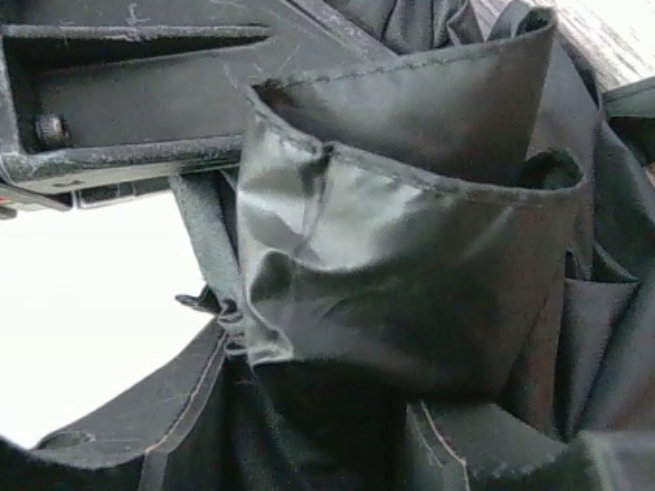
Is pixel (365,246) less than 4 inches from the camera? Reply YES or NO.
Answer: YES
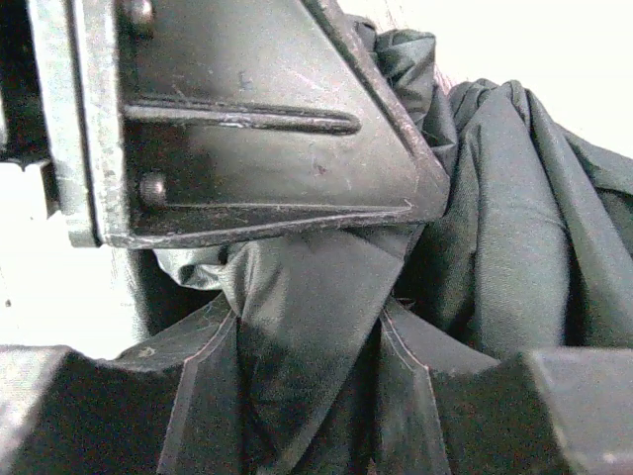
Is pixel (291,173) less than 6 inches from the camera? Reply YES or NO.
Answer: YES
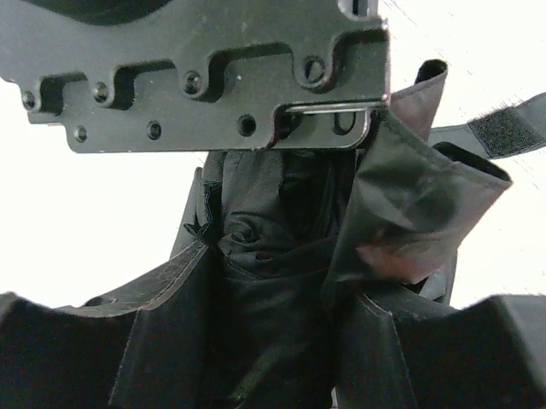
Is pixel (284,265) less than 9.1 inches from the camera? Reply YES or NO.
Answer: YES
